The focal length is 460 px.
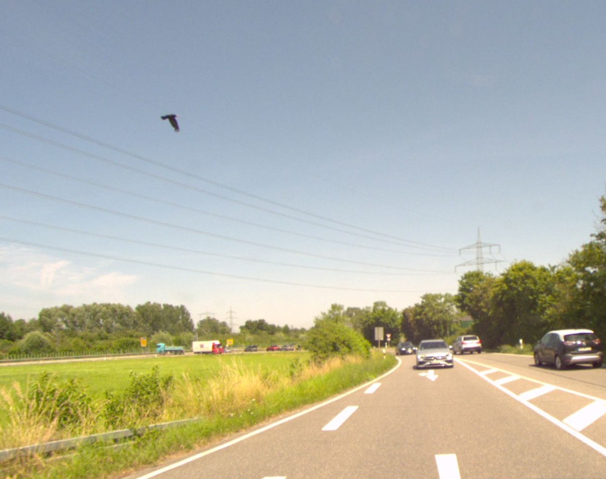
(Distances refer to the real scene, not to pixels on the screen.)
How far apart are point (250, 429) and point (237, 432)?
41 centimetres

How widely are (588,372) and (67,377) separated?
49.3 meters

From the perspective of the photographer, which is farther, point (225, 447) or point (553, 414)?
point (553, 414)

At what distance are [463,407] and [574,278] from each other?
62.0ft

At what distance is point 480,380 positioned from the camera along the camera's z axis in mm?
15578

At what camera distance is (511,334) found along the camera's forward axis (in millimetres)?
36978

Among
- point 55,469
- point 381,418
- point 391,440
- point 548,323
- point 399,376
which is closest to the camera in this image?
point 55,469

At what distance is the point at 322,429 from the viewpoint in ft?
27.7

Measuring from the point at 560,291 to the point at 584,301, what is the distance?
21.8 feet

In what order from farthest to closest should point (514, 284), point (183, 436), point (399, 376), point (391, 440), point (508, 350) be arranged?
point (514, 284), point (508, 350), point (399, 376), point (183, 436), point (391, 440)

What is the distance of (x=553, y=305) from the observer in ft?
100

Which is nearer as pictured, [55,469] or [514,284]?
[55,469]

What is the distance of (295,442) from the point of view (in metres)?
7.36

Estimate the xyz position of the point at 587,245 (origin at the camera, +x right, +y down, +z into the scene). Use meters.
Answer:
(15.16, -0.02, 22.53)

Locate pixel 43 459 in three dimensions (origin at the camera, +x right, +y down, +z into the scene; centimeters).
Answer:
(-287, 254, 571)

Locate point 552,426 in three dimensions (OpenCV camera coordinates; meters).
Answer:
(4.33, 3.18, 6.93)

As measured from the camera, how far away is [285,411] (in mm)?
10046

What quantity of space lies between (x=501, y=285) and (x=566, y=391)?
93.4ft

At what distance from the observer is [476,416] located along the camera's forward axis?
28.0 feet

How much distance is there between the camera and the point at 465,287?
158 ft

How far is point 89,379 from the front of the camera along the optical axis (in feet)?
158

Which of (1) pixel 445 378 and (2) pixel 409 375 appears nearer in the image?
(1) pixel 445 378

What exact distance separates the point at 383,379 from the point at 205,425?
11.3 metres
